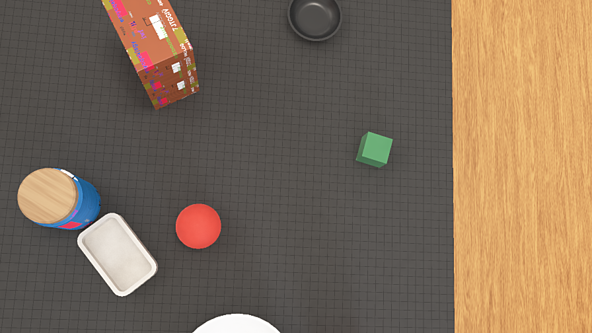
> Which of the two, the ball at (198,226) or pixel (511,4), is further from the camera?
pixel (511,4)
> Which has the larger depth value, the box at (156,47) or the bowl at (315,18)?
the bowl
> how far is the box at (156,47) from the jar at (58,199) in real life
Answer in inches.
7.7 in
> Which object lies further away from the lens, the jar at (58,199) or pixel (527,156)?
pixel (527,156)
> Give the depth of pixel (142,248) relative to the camera. Answer in inches.
26.8 in
> Is pixel (147,138) nearer to the point the photo was taken from than pixel (51,220)? (Y/N)
N
> how far away is pixel (285,65) from the camera in this shot
Answer in inches.
30.1 in
